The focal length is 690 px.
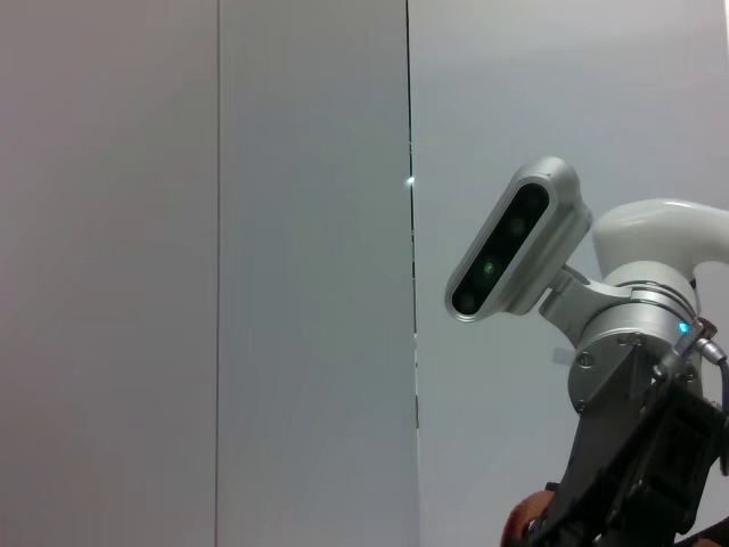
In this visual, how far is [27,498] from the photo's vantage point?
0.449 meters

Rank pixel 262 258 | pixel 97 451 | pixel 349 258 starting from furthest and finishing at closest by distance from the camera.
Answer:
1. pixel 349 258
2. pixel 262 258
3. pixel 97 451

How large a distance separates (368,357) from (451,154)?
30.9 cm

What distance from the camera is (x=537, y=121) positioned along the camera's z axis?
2.956 feet

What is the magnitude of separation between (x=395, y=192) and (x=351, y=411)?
308 mm

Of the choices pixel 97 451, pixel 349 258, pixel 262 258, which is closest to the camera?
pixel 97 451

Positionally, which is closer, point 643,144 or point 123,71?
point 123,71

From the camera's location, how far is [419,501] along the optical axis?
95.9cm

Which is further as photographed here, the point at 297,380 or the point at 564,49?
the point at 564,49

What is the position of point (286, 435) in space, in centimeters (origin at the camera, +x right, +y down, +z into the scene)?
(-7.1, 16.1, 70.2)

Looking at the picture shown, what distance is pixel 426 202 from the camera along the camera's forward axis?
0.974 metres

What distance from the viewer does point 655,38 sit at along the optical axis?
842 millimetres

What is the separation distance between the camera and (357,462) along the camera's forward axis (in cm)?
82.4

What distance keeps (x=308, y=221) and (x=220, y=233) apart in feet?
0.477

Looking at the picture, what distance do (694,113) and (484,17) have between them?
299mm

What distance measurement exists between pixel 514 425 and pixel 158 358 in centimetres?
51.6

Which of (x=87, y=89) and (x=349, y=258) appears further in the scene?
(x=349, y=258)

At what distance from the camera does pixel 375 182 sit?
892 mm

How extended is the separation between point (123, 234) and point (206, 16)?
230 mm

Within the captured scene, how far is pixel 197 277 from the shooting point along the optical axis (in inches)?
23.55

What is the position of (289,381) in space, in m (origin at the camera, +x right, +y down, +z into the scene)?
(-0.069, 0.107, 0.710)

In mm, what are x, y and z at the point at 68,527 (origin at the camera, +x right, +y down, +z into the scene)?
(-195, 170, 474)

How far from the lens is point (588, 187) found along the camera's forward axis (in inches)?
34.07
